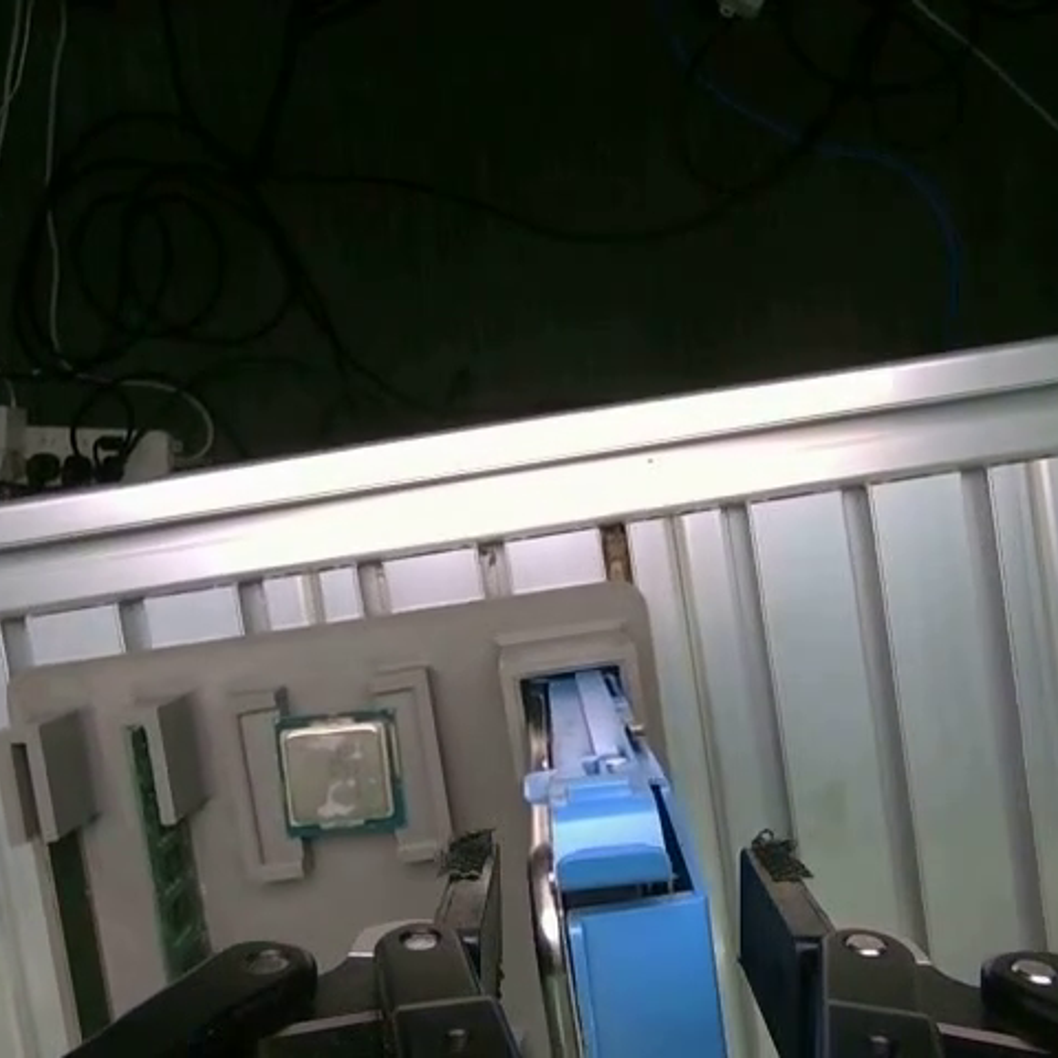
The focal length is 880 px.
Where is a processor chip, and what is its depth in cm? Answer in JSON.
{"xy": [336, 759], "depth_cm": 26.5}
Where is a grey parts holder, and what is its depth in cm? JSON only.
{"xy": [439, 671], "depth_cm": 27.6}
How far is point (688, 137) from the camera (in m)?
1.09
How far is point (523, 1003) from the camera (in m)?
0.28
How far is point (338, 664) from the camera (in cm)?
27.6
